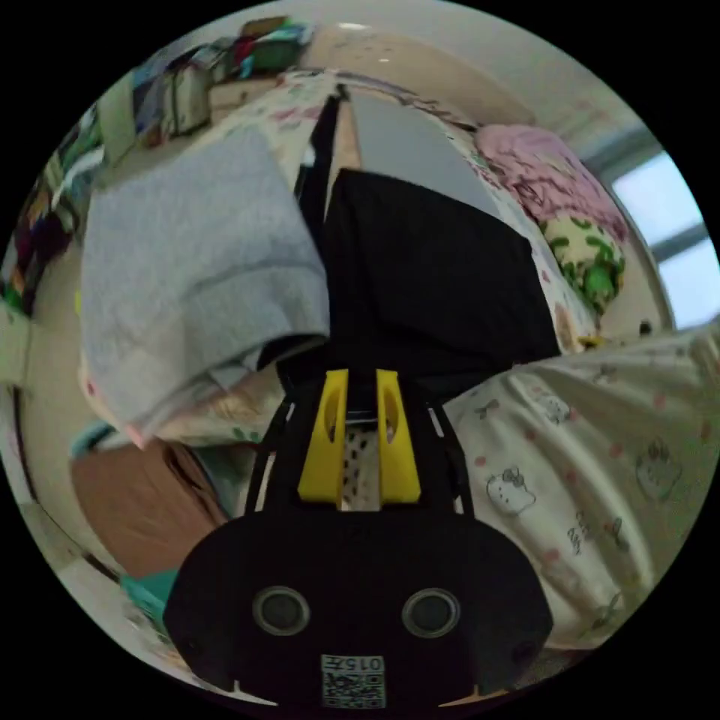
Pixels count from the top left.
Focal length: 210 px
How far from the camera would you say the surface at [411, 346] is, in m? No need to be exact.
0.30 m

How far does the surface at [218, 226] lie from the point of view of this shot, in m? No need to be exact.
0.15 m

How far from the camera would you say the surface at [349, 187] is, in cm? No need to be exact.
31 cm

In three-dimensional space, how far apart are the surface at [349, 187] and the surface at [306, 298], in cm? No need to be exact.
30 cm

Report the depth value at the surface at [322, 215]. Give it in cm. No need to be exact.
29 cm

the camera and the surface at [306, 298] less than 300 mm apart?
Yes

